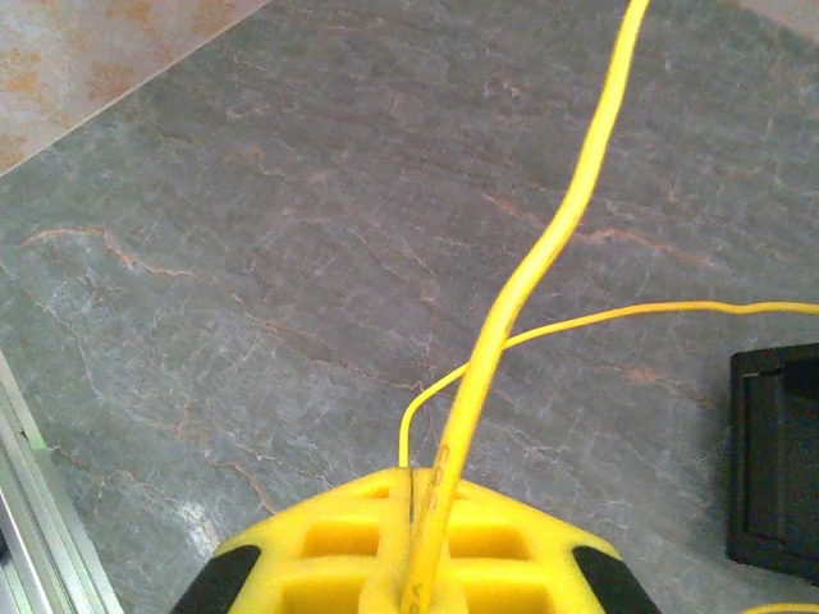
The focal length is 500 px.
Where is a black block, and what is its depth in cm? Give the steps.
Location: (774, 448)
Edges: (772, 348), (772, 571)
Size in pixels = 571 − 348 = 223 px
Actual size ≈ 11.9 cm
Depth = focal length × actual size ÷ size in pixels = 500 × 11.9 ÷ 223 = 26.7 cm
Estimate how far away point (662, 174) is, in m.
0.401
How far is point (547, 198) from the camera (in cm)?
40.5
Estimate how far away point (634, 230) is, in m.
0.384
